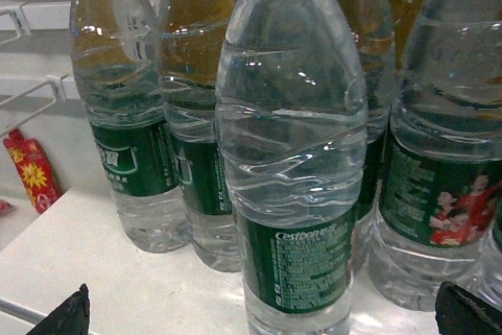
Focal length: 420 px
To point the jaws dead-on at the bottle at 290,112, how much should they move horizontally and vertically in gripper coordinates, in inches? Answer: 0.6 in right, 1.0 in up
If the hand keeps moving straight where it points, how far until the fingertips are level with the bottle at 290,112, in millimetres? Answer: 71 mm
